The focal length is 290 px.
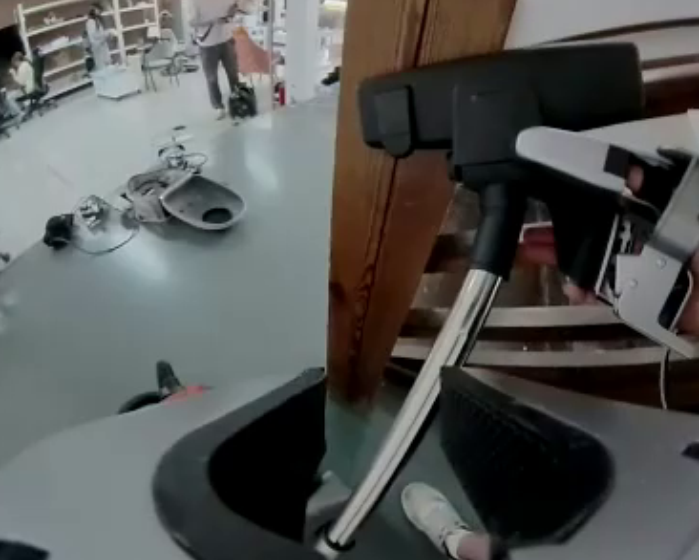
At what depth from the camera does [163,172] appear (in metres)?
1.58

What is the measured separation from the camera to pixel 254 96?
2699mm

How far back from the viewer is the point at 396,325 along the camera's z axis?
21.01 inches

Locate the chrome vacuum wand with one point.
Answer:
(436,377)

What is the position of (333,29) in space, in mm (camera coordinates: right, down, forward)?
(-272, -2866, 2599)

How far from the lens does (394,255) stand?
40.8 centimetres

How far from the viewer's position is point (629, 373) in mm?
529

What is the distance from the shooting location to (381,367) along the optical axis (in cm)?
69.0

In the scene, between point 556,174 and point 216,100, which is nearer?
point 556,174

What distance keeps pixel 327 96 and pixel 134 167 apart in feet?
7.03

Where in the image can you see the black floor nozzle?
(503, 98)

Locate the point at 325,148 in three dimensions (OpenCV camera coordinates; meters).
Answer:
(-0.199, -0.991, 2.045)

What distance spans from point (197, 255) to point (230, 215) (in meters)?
0.28

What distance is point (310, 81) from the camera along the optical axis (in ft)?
8.55

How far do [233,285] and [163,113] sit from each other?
122.12 inches

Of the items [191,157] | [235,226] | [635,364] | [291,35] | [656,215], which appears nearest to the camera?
[656,215]

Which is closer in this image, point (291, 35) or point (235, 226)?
point (235, 226)

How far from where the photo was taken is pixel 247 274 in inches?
50.09

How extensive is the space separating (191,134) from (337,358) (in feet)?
8.44
